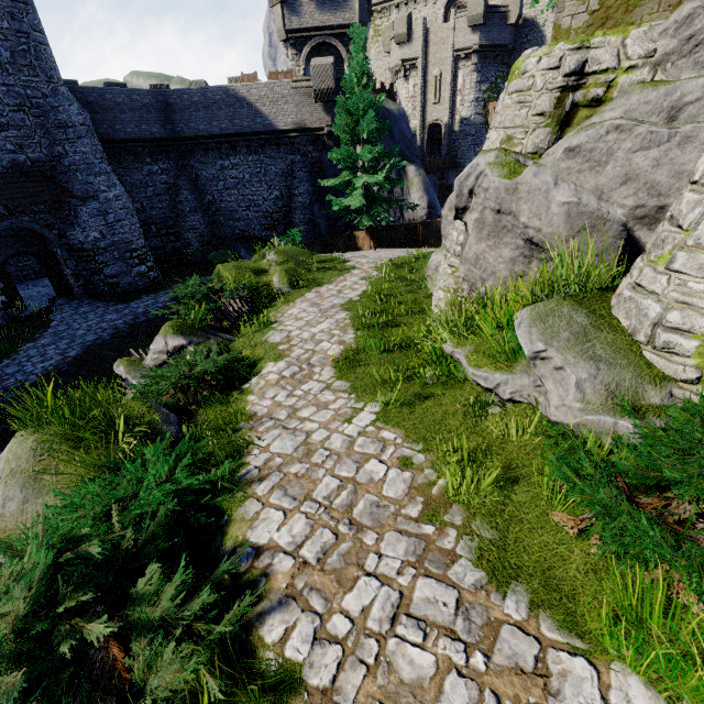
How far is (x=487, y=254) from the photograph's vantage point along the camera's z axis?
6.26 m

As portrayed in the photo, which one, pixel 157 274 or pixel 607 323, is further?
pixel 157 274

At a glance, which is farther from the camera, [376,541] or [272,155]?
[272,155]

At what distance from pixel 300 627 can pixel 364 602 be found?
0.53 m

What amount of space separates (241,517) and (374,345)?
13.8 ft

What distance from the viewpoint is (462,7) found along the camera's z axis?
131 ft

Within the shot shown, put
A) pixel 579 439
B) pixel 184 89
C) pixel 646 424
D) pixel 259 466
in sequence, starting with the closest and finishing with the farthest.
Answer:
pixel 646 424
pixel 579 439
pixel 259 466
pixel 184 89

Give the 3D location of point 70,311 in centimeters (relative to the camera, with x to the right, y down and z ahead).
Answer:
(-1463, -209, 1833)

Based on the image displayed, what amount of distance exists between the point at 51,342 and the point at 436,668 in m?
18.4

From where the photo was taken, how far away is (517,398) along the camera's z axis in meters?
4.52

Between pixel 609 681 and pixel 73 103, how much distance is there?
88.3 feet

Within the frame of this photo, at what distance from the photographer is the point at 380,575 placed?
3088 millimetres

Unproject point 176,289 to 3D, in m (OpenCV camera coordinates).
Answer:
(-5.26, -1.86, 10.56)

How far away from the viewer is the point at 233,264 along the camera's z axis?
13.8 m

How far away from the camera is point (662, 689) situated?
2178 mm

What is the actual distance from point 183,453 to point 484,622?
12.3 ft

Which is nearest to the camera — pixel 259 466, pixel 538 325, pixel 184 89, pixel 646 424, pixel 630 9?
pixel 646 424

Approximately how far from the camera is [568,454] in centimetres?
326

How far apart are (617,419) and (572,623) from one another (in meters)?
1.80

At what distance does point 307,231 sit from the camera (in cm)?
2497

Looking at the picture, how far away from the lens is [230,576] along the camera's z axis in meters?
3.34

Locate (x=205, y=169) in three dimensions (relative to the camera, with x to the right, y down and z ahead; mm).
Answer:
(-10280, -12744, 24641)

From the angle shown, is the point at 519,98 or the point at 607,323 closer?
the point at 607,323
